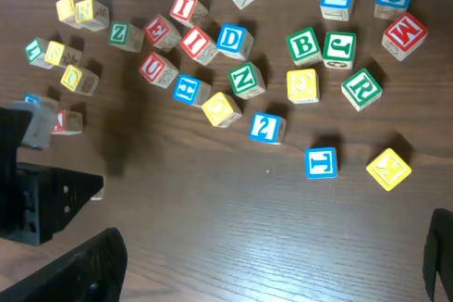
**Question:** Would the centre of the photo get closer to the wooden block near [405, 33] if the wooden block near [405, 33] were nudged slightly rightward?
**Answer:** no

**Question:** If one arm comes in from the left edge of the photo and another from the right, which arm is farther from the yellow cube near [389, 169], left or right?
**Answer:** left

**Question:** In a top-to-bottom list of what's in the photo, would the yellow cube near [389, 169] be placed ahead of the blue-lettered cube near [337, 0]?
**Answer:** no

**Question:** Which side of the yellow cube near [389, 169], right or left from the camera's view, can a gripper come in from sideways with no risk of bumping the yellow-faced wooden cube near [302, 79]?
**Answer:** right

**Question:** To slide the wooden block near [405, 33] toward the blue-lettered cube near [337, 0], which way should I push it, right or left, from the camera's view?
**Answer:** left

